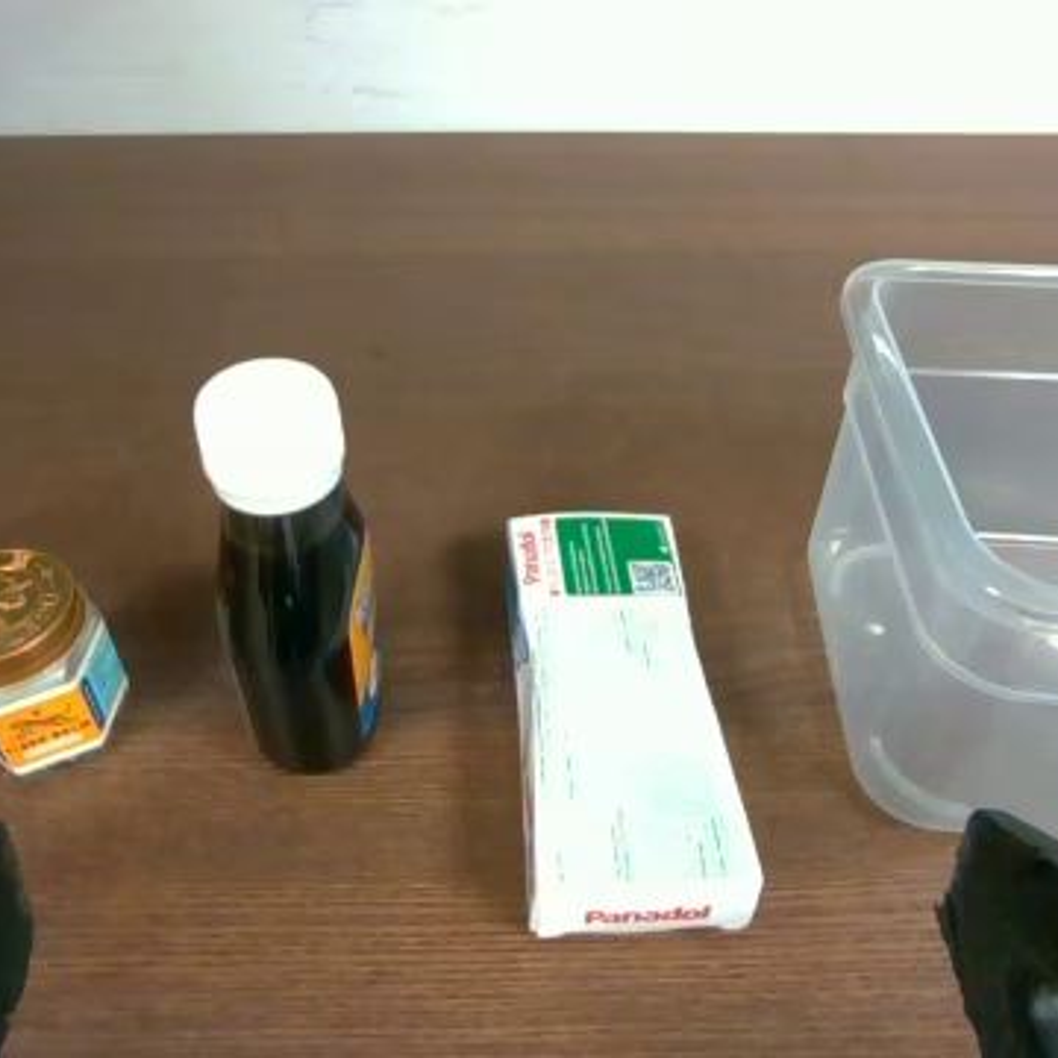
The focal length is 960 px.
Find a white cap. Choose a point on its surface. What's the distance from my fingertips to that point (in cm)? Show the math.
Where the fingertips would meet: pixel (489, 869), depth ≈ 9.5 cm
White cap: pixel (268, 421), depth ≈ 19.7 cm
Forward = object depth − fingertip depth = 19.7 − 9.5 = 10.2 cm
Right of the fingertips ≈ -4.6 cm
Down from the fingertips ≈ -5.6 cm
Distance = √(forward² + right² + down²) = √(10.2² + (-4.6)² + (-5.6)²) = 12.5 cm
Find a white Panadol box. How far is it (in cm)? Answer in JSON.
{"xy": [642, 841], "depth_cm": 22.0}
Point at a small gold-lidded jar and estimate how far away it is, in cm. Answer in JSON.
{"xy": [13, 642], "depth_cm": 22.9}
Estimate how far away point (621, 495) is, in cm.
34.6
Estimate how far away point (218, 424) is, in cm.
19.5
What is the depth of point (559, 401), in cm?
38.6
